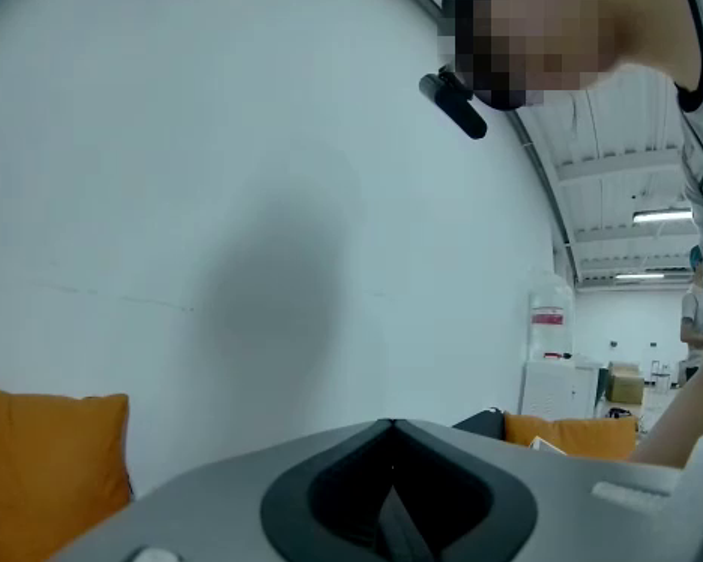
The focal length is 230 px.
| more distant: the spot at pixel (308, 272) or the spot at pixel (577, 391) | the spot at pixel (577, 391) |
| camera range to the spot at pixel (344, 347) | 42.1 cm |
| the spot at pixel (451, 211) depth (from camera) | 69.2 cm |
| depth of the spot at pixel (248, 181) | 36.5 cm |
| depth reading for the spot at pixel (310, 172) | 43.2 cm |
